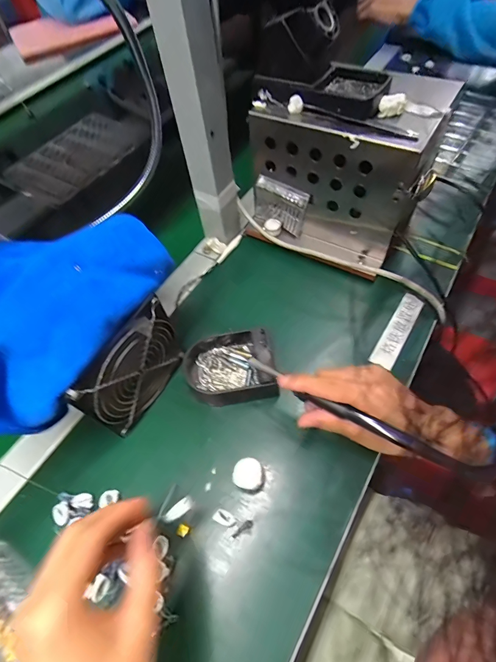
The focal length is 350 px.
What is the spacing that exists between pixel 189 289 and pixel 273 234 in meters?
0.14

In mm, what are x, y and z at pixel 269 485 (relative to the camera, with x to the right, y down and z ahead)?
(21, 151, 342)

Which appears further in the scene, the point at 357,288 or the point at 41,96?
the point at 41,96

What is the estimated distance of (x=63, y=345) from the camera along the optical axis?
0.28 meters

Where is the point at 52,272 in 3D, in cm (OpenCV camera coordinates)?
(-15.1, -4.5, 27.0)

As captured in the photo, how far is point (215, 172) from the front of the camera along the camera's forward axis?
425 mm

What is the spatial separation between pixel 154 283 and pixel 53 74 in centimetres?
92.0

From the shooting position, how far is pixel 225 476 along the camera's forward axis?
376mm

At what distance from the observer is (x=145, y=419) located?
38.3 cm

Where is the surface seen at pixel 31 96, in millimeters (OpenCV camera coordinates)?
(-530, -576, 858)

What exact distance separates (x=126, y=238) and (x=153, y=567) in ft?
0.84

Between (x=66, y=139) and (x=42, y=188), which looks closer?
(x=42, y=188)

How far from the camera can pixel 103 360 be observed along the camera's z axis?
11.66 inches

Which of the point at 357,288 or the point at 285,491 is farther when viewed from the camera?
the point at 357,288

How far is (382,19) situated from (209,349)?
86.7 cm

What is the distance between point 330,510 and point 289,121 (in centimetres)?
41.8

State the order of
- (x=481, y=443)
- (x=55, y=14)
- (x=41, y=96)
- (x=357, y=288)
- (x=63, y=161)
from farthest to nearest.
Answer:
1. (x=55, y=14)
2. (x=41, y=96)
3. (x=63, y=161)
4. (x=357, y=288)
5. (x=481, y=443)

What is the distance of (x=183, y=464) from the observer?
1.241ft

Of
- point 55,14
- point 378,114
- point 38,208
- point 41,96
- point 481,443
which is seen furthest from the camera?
point 55,14

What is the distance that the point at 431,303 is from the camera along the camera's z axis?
1.385 ft

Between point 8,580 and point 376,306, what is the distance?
0.49 meters

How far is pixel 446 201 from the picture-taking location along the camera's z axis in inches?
21.46

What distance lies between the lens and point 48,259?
272 mm
